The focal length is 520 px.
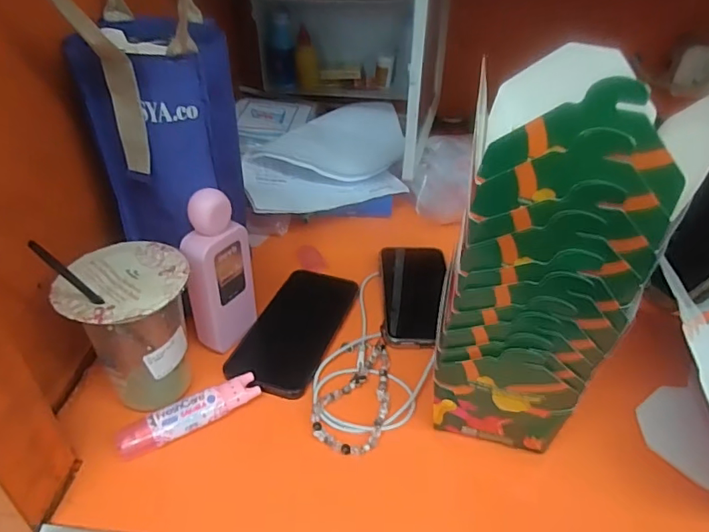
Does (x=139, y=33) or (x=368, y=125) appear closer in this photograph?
(x=139, y=33)

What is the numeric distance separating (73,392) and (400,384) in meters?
0.281

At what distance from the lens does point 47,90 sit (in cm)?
39.1

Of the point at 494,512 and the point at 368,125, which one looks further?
the point at 368,125

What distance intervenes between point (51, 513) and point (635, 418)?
0.453 metres

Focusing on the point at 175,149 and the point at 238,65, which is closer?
the point at 175,149

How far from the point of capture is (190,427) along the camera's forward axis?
15.94 inches

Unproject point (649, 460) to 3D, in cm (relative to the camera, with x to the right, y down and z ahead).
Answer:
(23.0, 15.2, 40.3)

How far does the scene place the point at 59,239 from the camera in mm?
417

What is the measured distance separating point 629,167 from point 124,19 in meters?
0.432

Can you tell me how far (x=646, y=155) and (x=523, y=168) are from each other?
55mm

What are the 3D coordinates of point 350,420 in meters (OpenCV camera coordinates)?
(-0.003, 0.126, 0.420)

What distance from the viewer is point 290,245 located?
2.038 ft

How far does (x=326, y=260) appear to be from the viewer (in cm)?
59.5

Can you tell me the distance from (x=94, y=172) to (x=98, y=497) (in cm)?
26.6

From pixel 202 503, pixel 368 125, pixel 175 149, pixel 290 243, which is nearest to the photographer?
pixel 202 503

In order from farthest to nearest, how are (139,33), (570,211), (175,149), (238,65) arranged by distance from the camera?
(238,65), (139,33), (175,149), (570,211)

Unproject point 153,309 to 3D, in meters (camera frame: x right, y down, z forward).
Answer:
(-0.137, 0.030, 0.353)

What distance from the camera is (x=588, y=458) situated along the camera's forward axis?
1.350ft

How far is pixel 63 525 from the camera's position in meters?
0.350

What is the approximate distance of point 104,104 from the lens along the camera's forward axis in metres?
0.391

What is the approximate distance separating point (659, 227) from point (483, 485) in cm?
23.9

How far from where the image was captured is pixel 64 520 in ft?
1.164
